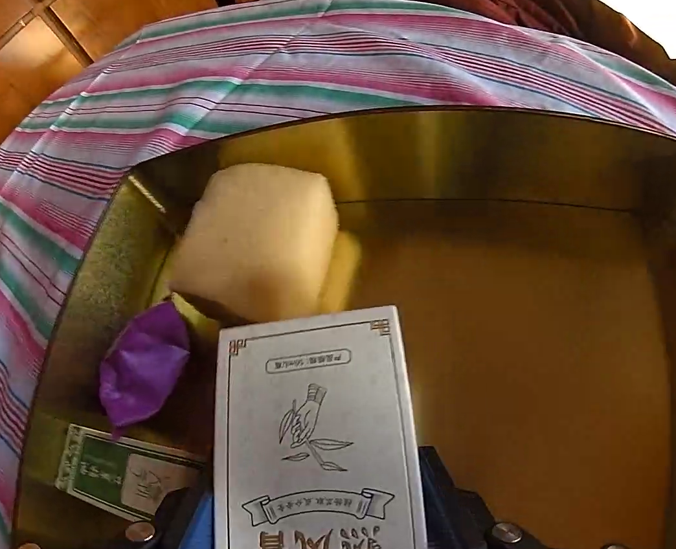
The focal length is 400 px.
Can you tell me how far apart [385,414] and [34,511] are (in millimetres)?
151

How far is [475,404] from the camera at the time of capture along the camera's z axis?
131 mm

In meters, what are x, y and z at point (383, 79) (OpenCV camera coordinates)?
(0.030, -0.130, 0.241)

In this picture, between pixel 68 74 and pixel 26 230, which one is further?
pixel 68 74

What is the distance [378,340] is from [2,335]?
0.304m

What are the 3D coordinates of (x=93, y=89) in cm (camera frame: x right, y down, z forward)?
(-32.1, -27.0, 42.7)

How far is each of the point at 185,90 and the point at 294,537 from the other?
343mm

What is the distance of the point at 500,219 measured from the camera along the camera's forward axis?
0.543 feet

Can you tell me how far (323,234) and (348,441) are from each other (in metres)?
0.097

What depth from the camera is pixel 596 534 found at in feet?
0.313

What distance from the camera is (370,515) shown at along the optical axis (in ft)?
0.241

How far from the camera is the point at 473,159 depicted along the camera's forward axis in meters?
0.154

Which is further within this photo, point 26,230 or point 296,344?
point 26,230

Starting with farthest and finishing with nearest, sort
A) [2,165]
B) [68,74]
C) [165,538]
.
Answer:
[68,74], [2,165], [165,538]

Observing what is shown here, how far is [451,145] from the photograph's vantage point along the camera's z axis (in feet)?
0.497

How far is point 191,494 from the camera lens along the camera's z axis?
0.079 meters

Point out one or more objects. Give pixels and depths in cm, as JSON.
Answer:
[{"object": "purple wrapper", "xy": [147, 376], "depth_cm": 13.4}, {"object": "gold tin", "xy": [526, 169], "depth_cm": 15.1}, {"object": "green box", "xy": [118, 470], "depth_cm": 11.7}, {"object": "white printed box", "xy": [322, 480], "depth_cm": 7.9}, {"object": "pale yellow block", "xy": [260, 240], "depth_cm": 14.9}]

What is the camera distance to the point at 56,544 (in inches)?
4.29
